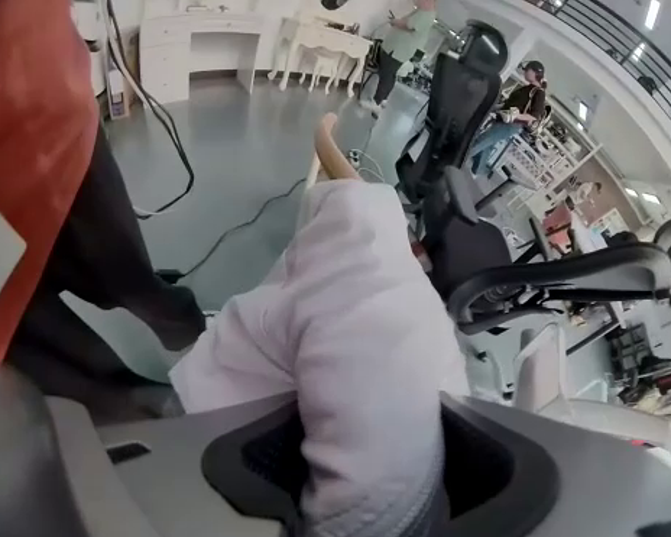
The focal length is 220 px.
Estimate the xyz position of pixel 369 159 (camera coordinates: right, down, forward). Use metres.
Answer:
(0.278, -0.997, 1.884)

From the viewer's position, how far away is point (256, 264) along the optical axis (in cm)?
110.3

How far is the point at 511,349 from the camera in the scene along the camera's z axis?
4.032 feet

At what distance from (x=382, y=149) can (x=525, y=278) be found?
2059mm

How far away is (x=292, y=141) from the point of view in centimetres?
174.2

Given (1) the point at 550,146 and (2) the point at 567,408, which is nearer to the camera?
(2) the point at 567,408

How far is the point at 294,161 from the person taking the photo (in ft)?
5.239

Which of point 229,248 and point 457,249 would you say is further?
point 229,248

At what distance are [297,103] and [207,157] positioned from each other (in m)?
1.338

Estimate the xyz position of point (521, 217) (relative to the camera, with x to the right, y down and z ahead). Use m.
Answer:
(2.863, -0.885, 2.613)

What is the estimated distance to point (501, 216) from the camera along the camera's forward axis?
7.723 feet

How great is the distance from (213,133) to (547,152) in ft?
15.704

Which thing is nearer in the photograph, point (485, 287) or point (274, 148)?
point (485, 287)

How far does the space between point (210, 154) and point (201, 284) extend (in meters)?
1.047

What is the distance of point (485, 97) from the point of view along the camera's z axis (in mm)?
565

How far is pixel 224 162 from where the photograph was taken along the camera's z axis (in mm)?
1442

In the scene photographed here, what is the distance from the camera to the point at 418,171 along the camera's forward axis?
3.258 ft

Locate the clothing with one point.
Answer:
(340,323)
